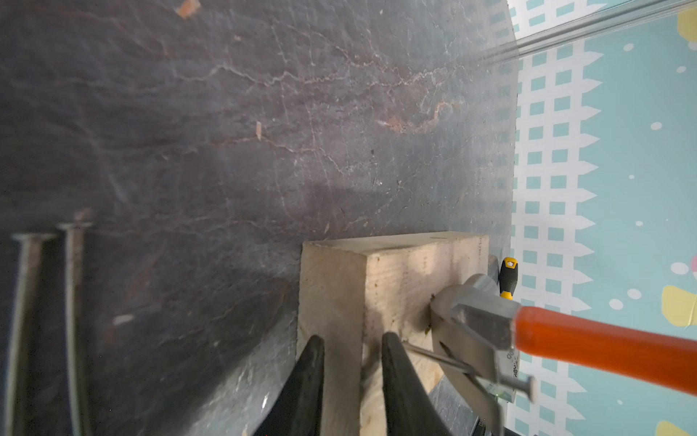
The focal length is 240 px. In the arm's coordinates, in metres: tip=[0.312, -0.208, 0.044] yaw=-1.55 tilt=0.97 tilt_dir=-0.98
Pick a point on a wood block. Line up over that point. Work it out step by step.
Wood block: pixel (400, 278)
Going straight down, the gripper lands at: (351, 349)
Offset right in the image ≈ 0.022 m
Offset up in the image ≈ 0.023 m
Image right, in the arm's axes = (cos(yaw), sin(yaw)) = (cos(-1.55), sin(-1.55)) = (0.021, -1.000)
Image up, in the arm's axes = (-sin(yaw), cos(yaw)) = (1.000, 0.021)
Move = offset right × image right + offset up × image up = 0.022 × (0.021, -1.000) + 0.023 × (1.000, 0.021) = (0.023, -0.022) m
New position = tip + move = (0.312, -0.208) + (0.023, -0.022) = (0.335, -0.230) m
Distance to move = √(0.023² + (-0.022)²) = 0.032 m
Already lined up (within 0.02 m)? 0.032 ≥ 0.02, so no
